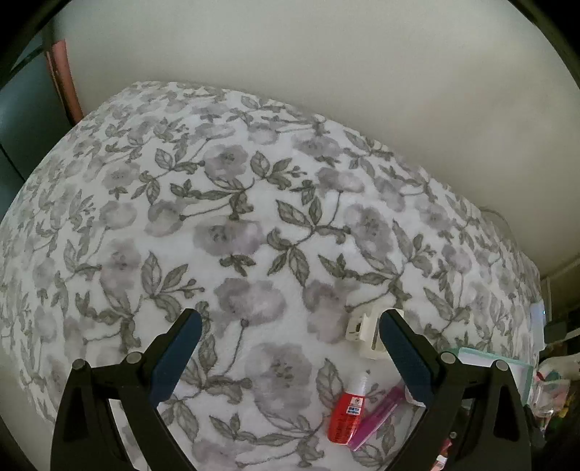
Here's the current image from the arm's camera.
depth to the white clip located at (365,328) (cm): 19.0
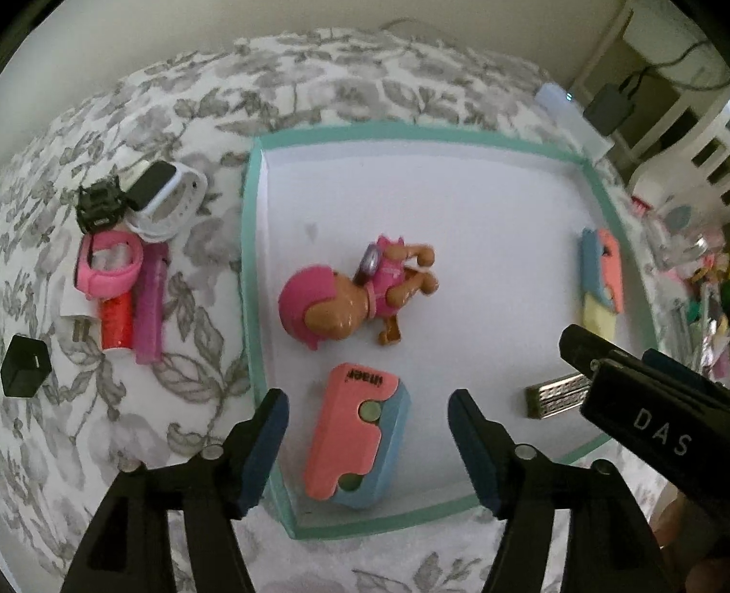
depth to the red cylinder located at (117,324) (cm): 13.5
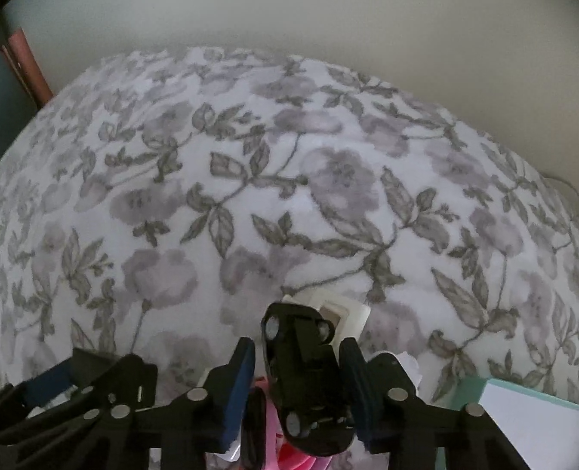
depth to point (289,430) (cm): 8.0
